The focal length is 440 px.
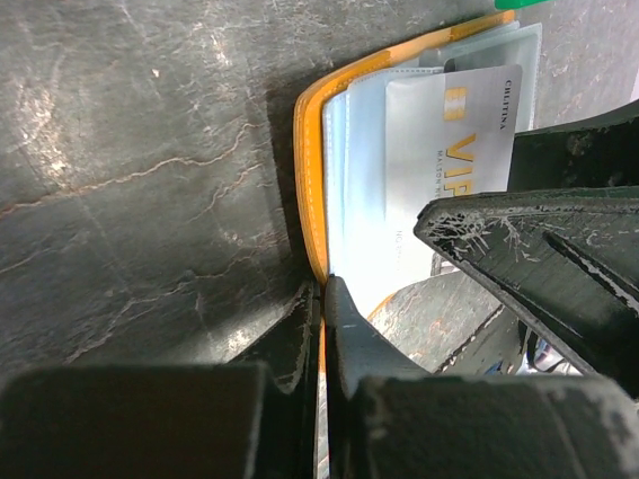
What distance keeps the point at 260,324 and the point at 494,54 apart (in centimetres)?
14.9

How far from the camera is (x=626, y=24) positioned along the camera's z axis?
1.453 feet

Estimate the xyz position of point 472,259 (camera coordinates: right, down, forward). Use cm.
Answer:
(4.5, 0.6, 13.0)

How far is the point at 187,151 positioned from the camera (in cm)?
10.6

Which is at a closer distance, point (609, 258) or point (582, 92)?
point (609, 258)

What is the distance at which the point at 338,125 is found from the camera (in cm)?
12.9

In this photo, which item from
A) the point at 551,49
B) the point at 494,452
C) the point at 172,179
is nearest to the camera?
the point at 494,452

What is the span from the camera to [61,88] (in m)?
0.083

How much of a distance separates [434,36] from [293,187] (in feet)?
0.289

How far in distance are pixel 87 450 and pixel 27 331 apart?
7.4 cm

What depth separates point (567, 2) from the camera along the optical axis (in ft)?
0.935

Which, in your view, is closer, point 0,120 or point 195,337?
point 0,120

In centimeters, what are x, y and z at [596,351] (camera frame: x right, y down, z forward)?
(8.4, 3.4, 13.1)

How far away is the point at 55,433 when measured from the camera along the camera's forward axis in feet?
0.103

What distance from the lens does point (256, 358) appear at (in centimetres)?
8.3

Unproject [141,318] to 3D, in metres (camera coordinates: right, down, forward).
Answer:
(-0.044, 0.019, 0.109)

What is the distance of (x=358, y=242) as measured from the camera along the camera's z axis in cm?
15.3

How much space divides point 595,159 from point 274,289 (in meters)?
0.136

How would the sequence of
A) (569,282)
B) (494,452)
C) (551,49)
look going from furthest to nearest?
1. (551,49)
2. (569,282)
3. (494,452)

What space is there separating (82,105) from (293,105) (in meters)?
0.058

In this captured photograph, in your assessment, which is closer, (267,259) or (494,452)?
(494,452)

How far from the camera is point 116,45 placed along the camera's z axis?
88 millimetres

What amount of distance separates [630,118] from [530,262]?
8.5cm
